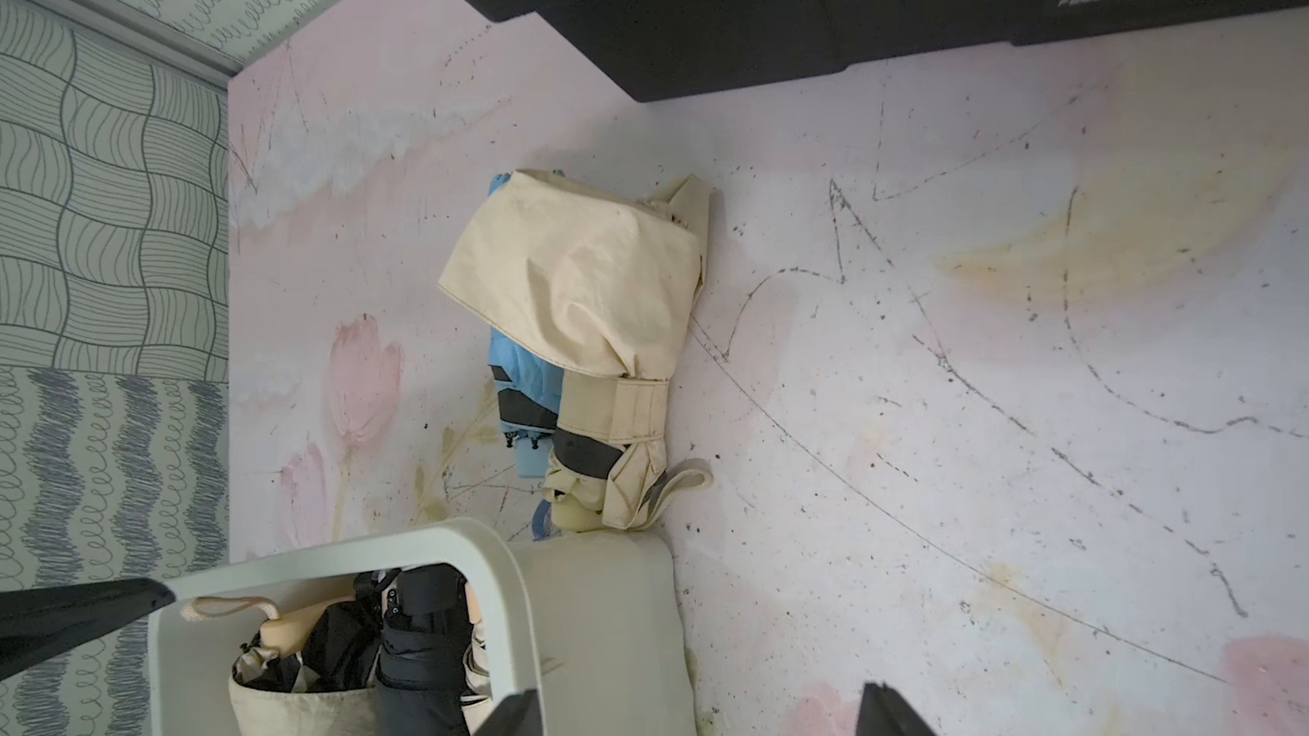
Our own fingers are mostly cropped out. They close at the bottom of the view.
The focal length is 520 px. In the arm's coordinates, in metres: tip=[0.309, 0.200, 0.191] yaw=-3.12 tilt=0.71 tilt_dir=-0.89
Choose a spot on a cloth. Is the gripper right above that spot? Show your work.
Cloth: pixel (579, 268)
Spot straight below the gripper: (868, 565)
Offset right in the picture ~ -0.100 m
Offset up in the picture ~ 0.123 m
Picture right, in the arm's axes = (cos(yaw), sin(yaw)) = (cos(-3.12), sin(-3.12)) = (-1.000, -0.022)
Picture up, in the arm's axes = (-sin(yaw), cos(yaw)) = (0.022, -1.000)
Move = offset right * picture right + offset up * picture up = -0.100 * (-1.000, -0.022) + 0.123 * (0.022, -1.000) = (0.103, -0.121) m
New position = tip + move = (0.309, 0.200) + (0.103, -0.121) = (0.412, 0.079) m
Length of the move = sqrt(0.103**2 + (-0.121)**2) = 0.159 m
Lined up (within 0.02 m)? 0.159 >= 0.02, so no
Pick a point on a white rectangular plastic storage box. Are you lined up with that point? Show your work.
White rectangular plastic storage box: pixel (584, 638)
Spot straight below the gripper: (868, 565)
Offset right in the picture ~ -0.092 m
Offset up in the picture ~ -0.020 m
Picture right, in the arm's axes = (cos(yaw), sin(yaw)) = (cos(-3.12), sin(-3.12)) = (-1.000, -0.022)
Picture up, in the arm's axes = (-sin(yaw), cos(yaw)) = (0.022, -1.000)
Move = offset right * picture right + offset up * picture up = -0.092 * (-1.000, -0.022) + (-0.020) * (0.022, -1.000) = (0.092, 0.022) m
New position = tip + move = (0.309, 0.200) + (0.092, 0.022) = (0.401, 0.222) m
Length of the move = sqrt(0.092**2 + 0.022**2) = 0.095 m
Lined up (within 0.02 m)? 0.095 >= 0.02, so no
